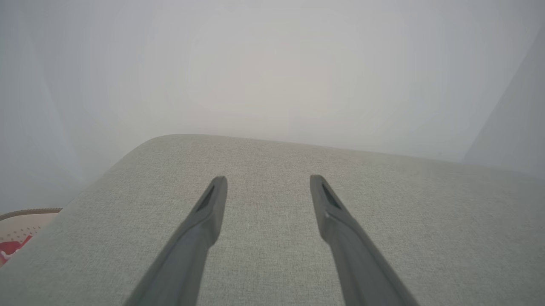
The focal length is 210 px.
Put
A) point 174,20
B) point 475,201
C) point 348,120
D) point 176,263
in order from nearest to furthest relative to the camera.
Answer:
point 176,263, point 475,201, point 174,20, point 348,120

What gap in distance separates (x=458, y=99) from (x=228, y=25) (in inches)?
28.12

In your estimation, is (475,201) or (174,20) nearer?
(475,201)

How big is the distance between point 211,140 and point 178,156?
0.290 feet

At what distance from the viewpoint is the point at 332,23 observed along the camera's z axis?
50.8 cm

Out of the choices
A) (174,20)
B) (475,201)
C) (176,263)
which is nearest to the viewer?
(176,263)

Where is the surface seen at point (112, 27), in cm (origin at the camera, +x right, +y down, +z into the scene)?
(-39.4, -29.6, 50.1)

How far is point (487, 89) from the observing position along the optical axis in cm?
62.2

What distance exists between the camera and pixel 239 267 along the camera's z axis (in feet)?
0.72

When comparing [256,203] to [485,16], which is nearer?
[256,203]

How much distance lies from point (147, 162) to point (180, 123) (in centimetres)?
27.9

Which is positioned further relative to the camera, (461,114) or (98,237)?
(461,114)

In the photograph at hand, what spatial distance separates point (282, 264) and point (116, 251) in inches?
7.13

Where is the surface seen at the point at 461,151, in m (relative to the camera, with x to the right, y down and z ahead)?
(0.681, 0.016, 0.723)

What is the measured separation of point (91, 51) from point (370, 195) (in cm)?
73.1

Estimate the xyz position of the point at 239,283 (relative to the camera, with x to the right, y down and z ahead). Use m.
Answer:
(-0.031, 0.137, 0.206)

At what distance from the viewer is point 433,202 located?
0.31 meters

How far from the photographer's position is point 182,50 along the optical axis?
0.53 meters

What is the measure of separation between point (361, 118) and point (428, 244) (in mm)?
450

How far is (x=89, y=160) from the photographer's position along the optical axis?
0.70 metres

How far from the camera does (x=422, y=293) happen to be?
8.20 inches

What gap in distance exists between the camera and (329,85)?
1.939 ft

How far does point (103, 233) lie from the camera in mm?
239
